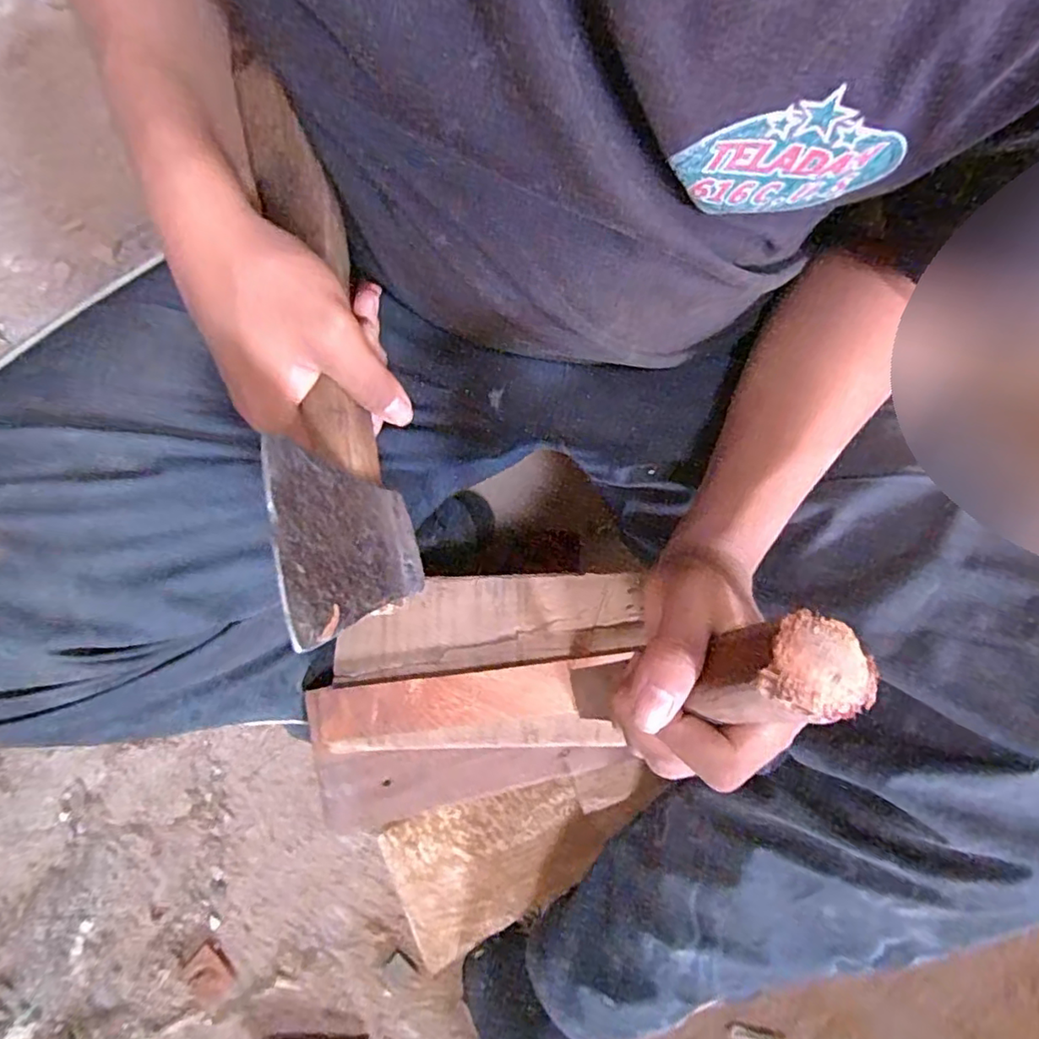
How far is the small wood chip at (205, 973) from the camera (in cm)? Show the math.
Endpoints: (193, 951), (226, 1000)
True size ≈ 5.7 cm
Size in the image = √((226 - 193)² + (1000 - 951)²) = 59 px
Focal length ≈ 600 px
Distance from the camera = focal length · true size / size in the image = 600 · 5.7 / 59 = 58.0 cm
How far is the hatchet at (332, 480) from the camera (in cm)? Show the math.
Endpoints: (239, 40), (339, 635)
True size ≈ 26.6 cm
Size in the image = √((339 - 239)² + (635 - 40)²) = 603 px
Distance from the camera = focal length · true size / size in the image = 600 · 26.6 / 603 = 26.5 cm
